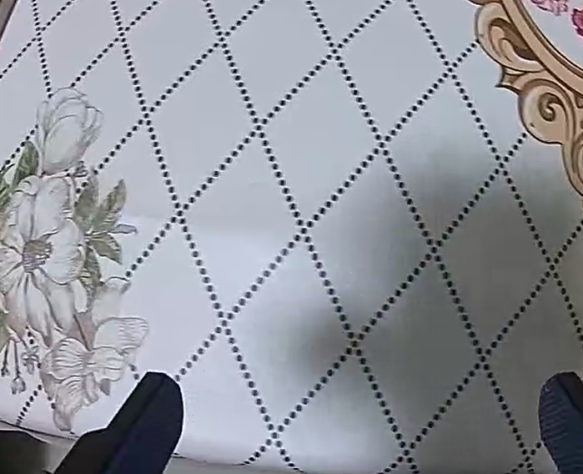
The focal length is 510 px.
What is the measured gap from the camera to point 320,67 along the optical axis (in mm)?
276

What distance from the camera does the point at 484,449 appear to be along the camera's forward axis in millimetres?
236

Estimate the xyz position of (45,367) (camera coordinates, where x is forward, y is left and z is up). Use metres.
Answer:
(0.260, 0.141, -0.073)

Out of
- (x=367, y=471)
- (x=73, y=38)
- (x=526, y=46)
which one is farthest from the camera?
(x=73, y=38)

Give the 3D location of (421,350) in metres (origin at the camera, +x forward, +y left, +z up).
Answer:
(0.248, -0.065, -0.057)

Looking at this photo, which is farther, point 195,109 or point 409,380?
point 195,109

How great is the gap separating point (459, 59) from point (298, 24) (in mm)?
96

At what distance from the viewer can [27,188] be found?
0.278 meters

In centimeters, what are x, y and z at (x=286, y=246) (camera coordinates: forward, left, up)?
(26.1, 0.3, -0.5)

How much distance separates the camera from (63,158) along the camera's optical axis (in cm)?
28.0

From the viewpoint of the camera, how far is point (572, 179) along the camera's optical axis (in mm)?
255

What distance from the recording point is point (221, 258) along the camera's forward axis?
0.862 feet

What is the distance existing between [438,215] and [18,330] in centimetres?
24.5

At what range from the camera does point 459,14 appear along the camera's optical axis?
0.276m

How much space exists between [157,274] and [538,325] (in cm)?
20.3

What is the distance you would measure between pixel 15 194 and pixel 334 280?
0.197 meters

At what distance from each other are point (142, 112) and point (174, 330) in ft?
0.404

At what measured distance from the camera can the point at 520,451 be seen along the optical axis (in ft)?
0.766

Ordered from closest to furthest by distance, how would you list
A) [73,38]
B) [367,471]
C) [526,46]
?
[367,471] < [526,46] < [73,38]

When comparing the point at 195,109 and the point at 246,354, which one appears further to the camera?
the point at 195,109

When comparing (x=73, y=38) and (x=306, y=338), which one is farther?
(x=73, y=38)

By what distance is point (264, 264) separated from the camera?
0.260m

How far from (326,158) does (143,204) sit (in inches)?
4.01
